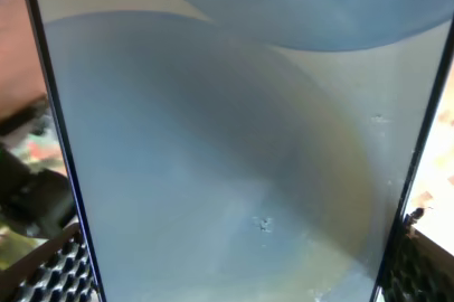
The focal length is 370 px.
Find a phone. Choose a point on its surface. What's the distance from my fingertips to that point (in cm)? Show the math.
Where the fingertips would meet: pixel (220, 242), depth ≈ 9.5 cm
Phone: pixel (247, 32), depth ≈ 6.7 cm
Forward = object depth - fingertip depth = 6.7 - 9.5 = -2.8 cm
Right of the fingertips ≈ 0.5 cm
Down from the fingertips ≈ -4.9 cm
Total distance = sqrt(forward^2 + right^2 + down^2) = sqrt((-2.8)^2 + 0.5^2 + (-4.9)^2) = 5.7 cm
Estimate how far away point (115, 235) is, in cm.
8.8
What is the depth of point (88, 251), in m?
0.089
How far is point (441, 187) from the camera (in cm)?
95.1
